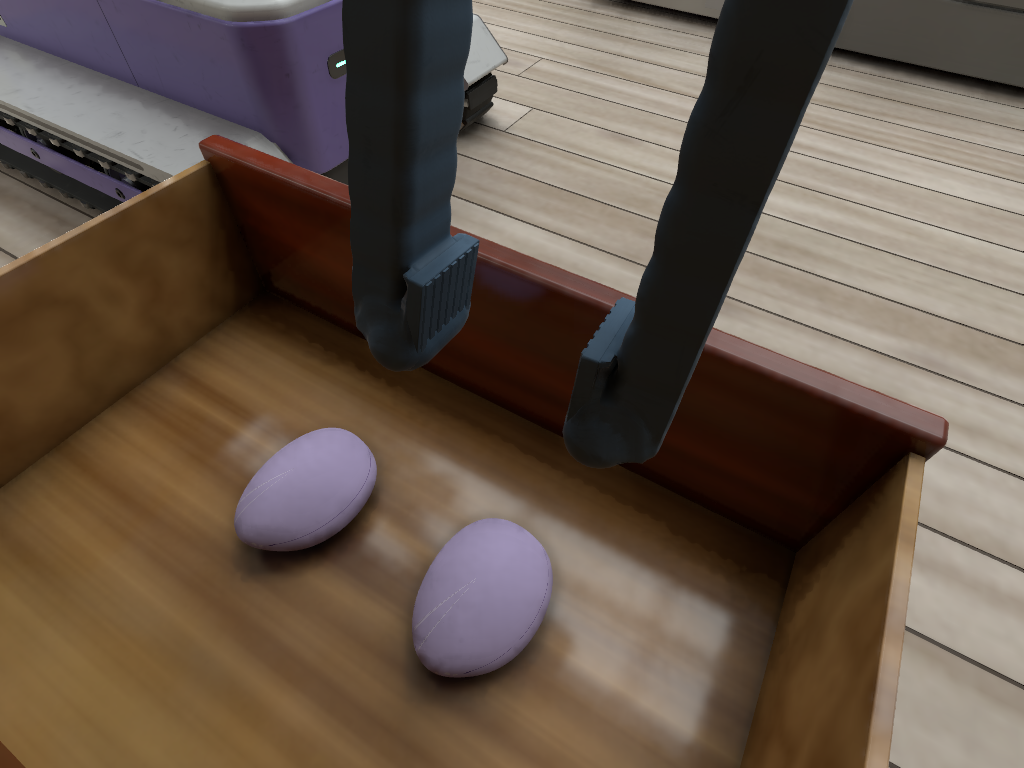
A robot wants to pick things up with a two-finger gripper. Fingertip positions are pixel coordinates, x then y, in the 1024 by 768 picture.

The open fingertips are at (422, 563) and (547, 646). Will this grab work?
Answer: Yes

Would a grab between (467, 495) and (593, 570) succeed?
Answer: No

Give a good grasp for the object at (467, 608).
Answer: [[418, 561], [551, 649]]

